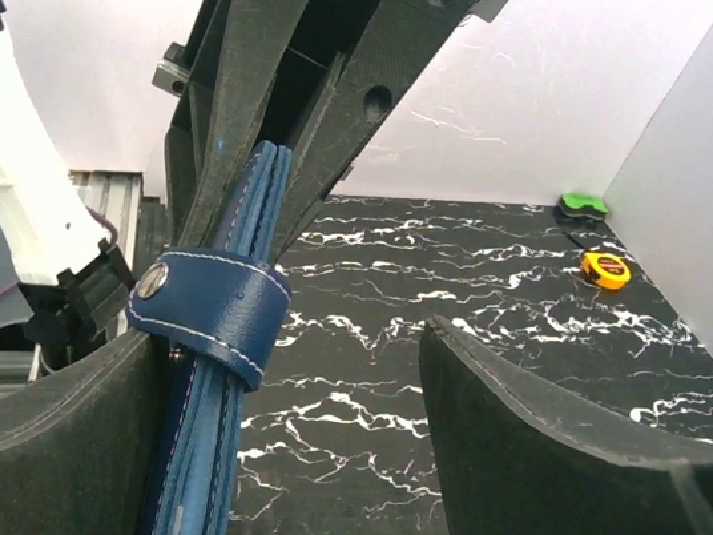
Seen from the camera, of the surface at (335, 236) and the surface at (19, 381) the further one is the surface at (335, 236).
Measured from the camera, the surface at (410, 236) is 33.0 in away.
Comparing the surface at (148, 478) and the surface at (31, 481), the smaller distance from the camera belongs to the surface at (31, 481).
The camera depth at the surface at (526, 92) is 32.4 in.
The surface at (676, 169) has a depth from the camera of 33.8 in.
